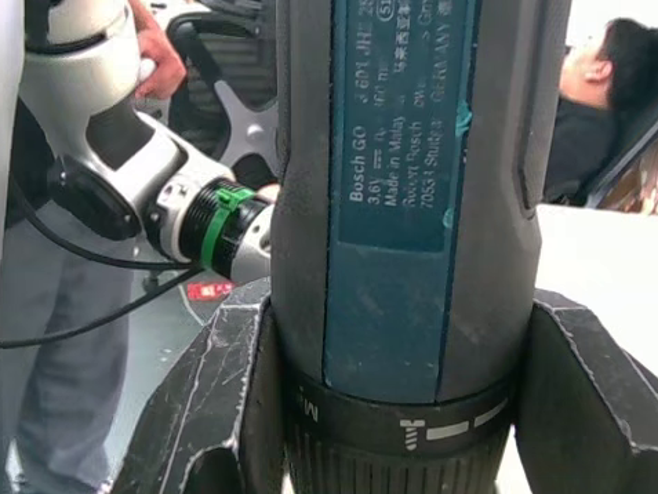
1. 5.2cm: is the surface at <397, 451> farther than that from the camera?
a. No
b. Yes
b.
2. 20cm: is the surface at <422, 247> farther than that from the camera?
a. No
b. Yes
a.
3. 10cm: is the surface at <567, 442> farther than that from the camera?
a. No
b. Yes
a.
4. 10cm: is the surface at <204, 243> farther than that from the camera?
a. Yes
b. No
a.
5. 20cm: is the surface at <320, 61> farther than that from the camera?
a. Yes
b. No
b.
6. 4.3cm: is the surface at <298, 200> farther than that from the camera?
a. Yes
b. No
a.
